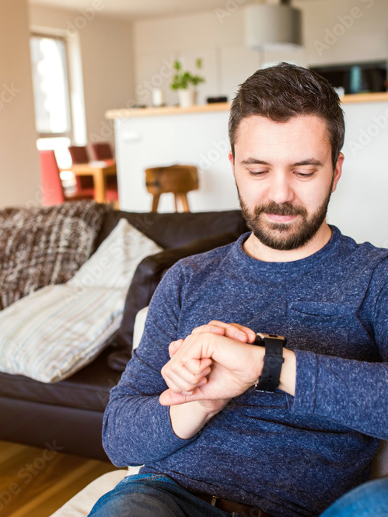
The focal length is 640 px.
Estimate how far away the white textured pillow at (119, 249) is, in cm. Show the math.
Edge pixels: (126, 219), (69, 285)
True span ≈ 32.4 cm
Span in the image = √((126 - 69)² + (285 - 219)²) = 87 px
Distance from the camera = focal length · true span / span in the image = 640 · 32.4 / 87 = 238.3 cm
